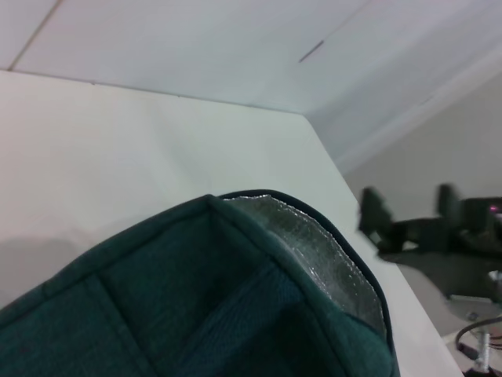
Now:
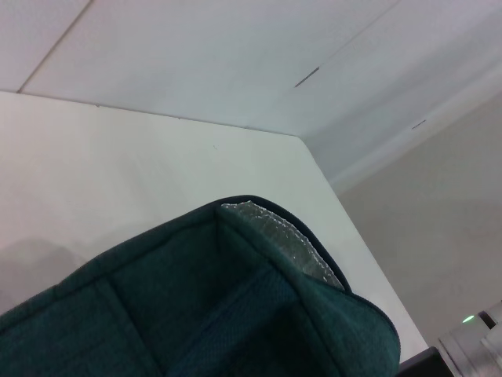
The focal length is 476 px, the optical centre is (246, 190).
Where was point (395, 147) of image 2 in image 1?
[402, 125]
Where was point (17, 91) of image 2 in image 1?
[8, 69]
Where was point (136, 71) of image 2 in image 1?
[132, 47]
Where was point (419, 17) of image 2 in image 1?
out of view
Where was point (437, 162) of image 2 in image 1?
[444, 140]
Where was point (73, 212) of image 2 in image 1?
[68, 194]
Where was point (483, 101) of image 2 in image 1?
[492, 76]
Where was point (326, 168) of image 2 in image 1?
[331, 147]
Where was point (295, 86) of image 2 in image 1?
[298, 62]
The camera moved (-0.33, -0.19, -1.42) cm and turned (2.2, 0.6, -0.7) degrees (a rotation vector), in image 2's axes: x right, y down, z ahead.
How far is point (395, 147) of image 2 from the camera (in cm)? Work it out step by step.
Match in image 1: (402, 125)
Lens distortion: small
Without the rotation = (402, 125) rotated by (-2.2, -0.6, 0.7) degrees = (396, 146)
Parallax in x = 396 - 395 = 1 px, too small to triangulate
Estimated depth: about 141.3 cm
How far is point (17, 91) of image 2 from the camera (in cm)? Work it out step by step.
Match in image 1: (8, 69)
Lens distortion: small
Without the rotation = (8, 69) rotated by (-2.2, -0.6, 0.7) degrees = (5, 85)
Parallax in x = 5 - 17 = -12 px
Pixels from centre = 5 - 246 = -241 px
Depth = (focal length * move right - pixels from centre * move ahead) / parallax = (476 * (-0.33) - (-241) * (-1.42)) / (-12) = (-157.08 - 342.22) / (-12) = -499.3 / (-12) = 41.6 cm
